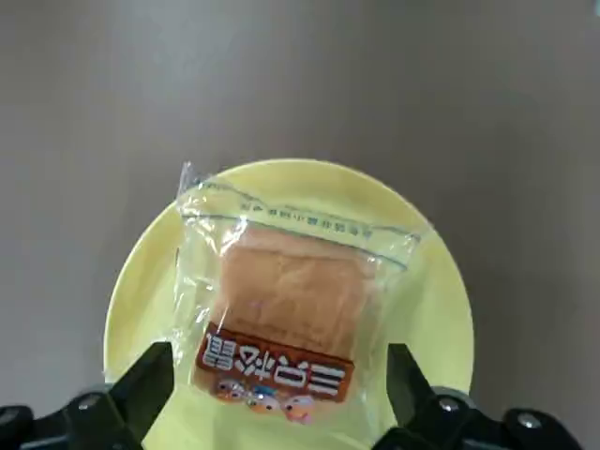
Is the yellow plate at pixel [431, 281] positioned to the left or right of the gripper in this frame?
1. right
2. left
1
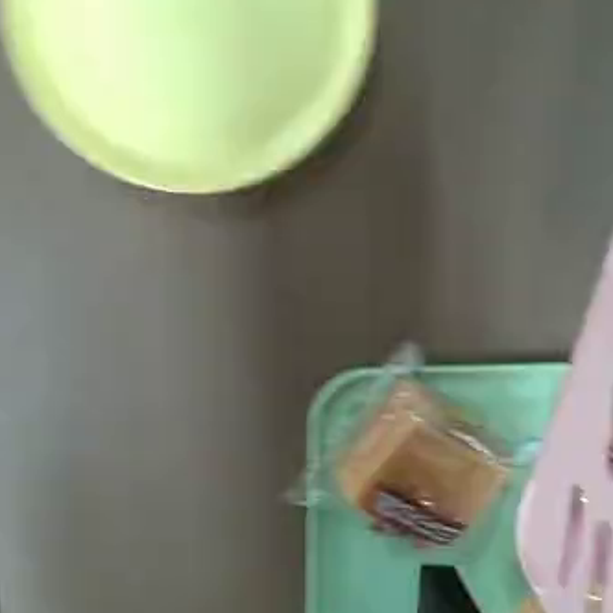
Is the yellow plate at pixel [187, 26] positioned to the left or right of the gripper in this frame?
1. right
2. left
2
